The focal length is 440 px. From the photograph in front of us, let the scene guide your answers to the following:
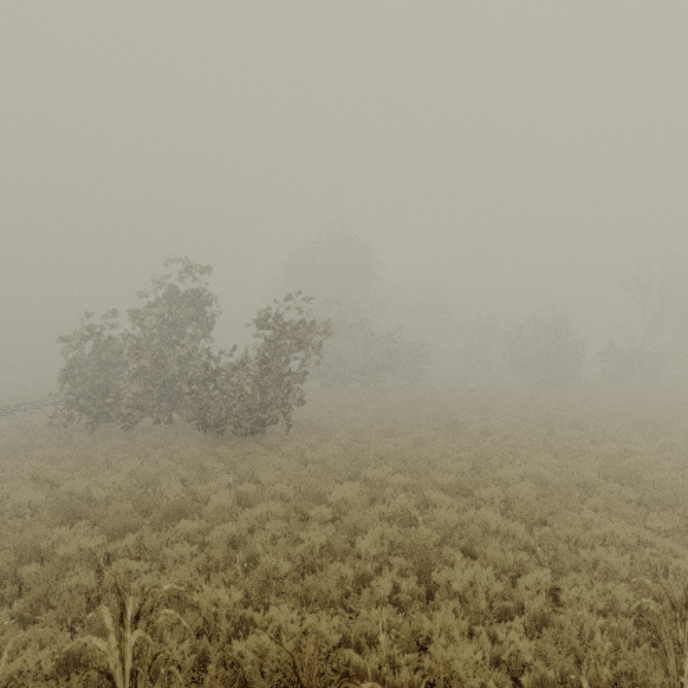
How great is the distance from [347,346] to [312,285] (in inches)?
673

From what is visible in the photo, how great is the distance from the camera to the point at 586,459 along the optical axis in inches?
505

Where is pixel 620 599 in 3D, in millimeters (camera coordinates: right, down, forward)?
(3491, 3238, 5457)

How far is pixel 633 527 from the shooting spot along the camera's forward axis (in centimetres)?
772

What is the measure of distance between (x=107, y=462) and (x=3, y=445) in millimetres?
4813

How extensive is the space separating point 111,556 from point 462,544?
5915 mm

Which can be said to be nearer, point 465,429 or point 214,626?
point 214,626

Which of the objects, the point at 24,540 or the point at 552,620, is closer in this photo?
the point at 552,620

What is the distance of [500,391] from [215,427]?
21358mm

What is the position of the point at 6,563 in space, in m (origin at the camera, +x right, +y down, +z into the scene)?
(-5.08, 3.33, 6.77)

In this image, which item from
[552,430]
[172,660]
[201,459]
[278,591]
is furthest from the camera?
[552,430]

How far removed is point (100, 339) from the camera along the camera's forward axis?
17966 millimetres

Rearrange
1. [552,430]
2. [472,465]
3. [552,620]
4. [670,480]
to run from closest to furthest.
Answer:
[552,620] → [670,480] → [472,465] → [552,430]

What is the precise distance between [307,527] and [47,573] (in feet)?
13.2

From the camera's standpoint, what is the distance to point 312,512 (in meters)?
8.81

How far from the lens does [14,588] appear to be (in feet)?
21.9

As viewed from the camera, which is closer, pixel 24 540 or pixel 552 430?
pixel 24 540

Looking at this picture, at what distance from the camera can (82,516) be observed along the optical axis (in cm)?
948

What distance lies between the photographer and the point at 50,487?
39.7 feet

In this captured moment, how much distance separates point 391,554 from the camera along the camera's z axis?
728 centimetres

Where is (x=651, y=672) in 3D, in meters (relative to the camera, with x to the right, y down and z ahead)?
(3.07, 3.28, 4.30)

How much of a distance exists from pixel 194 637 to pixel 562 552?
5.23 meters
